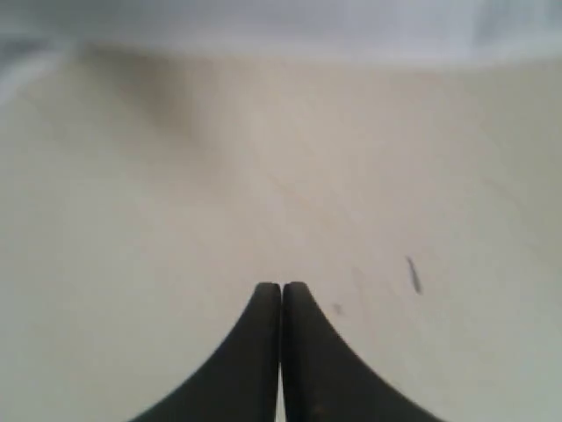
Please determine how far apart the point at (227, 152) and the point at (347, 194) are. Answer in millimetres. 45 millimeters
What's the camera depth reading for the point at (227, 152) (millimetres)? 155 millimeters
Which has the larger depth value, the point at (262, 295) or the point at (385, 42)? the point at (385, 42)
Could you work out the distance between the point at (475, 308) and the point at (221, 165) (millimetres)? 105 millimeters
